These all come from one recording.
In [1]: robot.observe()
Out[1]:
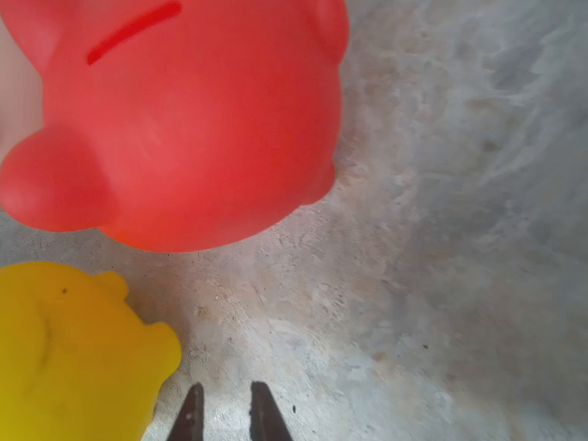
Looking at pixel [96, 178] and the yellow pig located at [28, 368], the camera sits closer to pixel [96, 178].
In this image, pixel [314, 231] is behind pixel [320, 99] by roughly 0.066m.
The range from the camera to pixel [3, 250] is 0.244m.
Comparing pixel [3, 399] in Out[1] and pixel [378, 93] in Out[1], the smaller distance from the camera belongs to pixel [3, 399] in Out[1].
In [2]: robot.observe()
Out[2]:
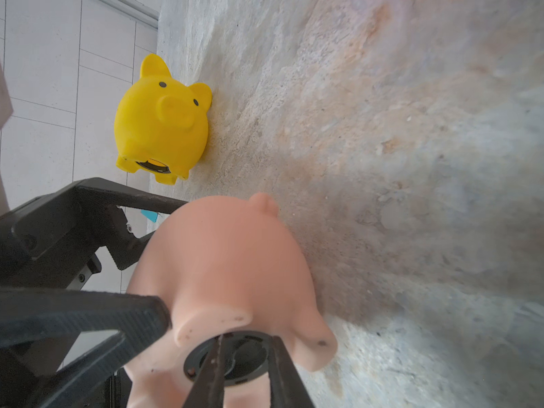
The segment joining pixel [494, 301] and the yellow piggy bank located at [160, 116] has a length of 0.264m.
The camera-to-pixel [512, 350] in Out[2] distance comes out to 0.085m.
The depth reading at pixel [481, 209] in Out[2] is 0.095m.
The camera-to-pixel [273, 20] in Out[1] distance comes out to 0.087m.
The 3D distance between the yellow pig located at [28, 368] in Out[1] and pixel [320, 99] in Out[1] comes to 0.151m.
